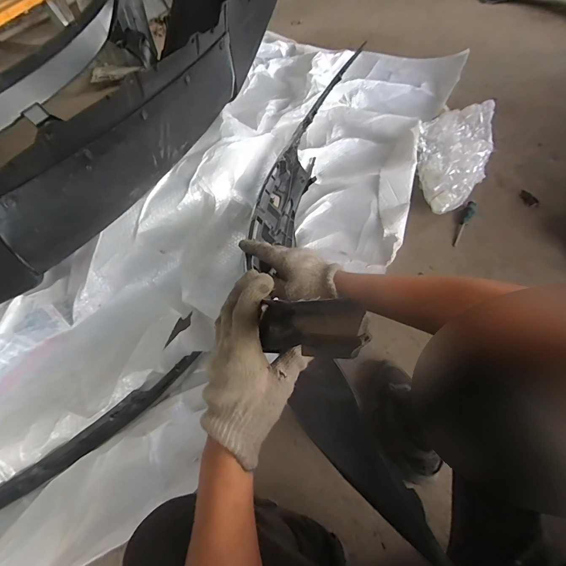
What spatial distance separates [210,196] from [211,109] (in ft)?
0.976

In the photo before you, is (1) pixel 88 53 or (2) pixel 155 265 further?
(1) pixel 88 53

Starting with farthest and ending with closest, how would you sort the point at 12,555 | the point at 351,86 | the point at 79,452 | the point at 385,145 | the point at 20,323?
the point at 351,86
the point at 385,145
the point at 20,323
the point at 79,452
the point at 12,555

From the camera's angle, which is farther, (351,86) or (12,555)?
(351,86)

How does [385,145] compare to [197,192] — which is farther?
[385,145]

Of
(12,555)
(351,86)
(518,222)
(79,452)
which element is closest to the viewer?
(12,555)

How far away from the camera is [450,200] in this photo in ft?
3.557

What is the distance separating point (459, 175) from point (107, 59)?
1.751 meters

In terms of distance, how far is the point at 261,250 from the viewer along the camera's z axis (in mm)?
467

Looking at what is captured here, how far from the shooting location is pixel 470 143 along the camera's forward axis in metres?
1.164

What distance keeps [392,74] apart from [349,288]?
1566 millimetres

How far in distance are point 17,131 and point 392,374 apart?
1.234m

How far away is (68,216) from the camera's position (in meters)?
0.700

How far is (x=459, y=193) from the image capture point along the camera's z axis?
1090 millimetres

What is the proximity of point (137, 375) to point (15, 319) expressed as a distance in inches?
14.13

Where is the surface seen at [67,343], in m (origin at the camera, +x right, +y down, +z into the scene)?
(-0.560, 0.157, 0.858)

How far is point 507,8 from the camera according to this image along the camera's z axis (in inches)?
80.27

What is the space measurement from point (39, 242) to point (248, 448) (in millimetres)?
646

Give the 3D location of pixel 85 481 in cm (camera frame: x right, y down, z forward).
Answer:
(-41.6, 41.7, 69.6)

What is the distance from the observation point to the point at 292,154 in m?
1.067

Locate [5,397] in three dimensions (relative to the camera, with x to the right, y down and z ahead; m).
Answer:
(-0.639, 0.264, 0.762)

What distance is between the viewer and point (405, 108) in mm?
1462

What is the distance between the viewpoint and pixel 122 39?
1.080m
